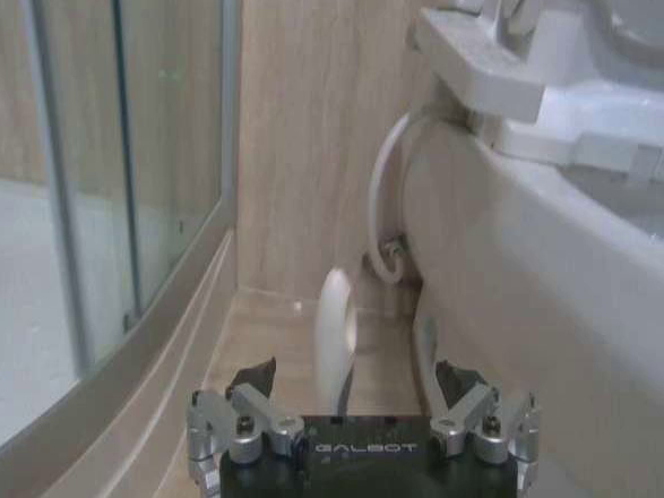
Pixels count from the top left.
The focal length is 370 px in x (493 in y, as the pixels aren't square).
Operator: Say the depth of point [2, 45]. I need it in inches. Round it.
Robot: Around 30 inches.
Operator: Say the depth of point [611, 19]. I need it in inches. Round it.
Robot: Around 17 inches.
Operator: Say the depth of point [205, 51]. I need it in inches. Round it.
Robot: Around 25 inches.
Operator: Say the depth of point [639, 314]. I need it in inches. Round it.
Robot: Around 10 inches.
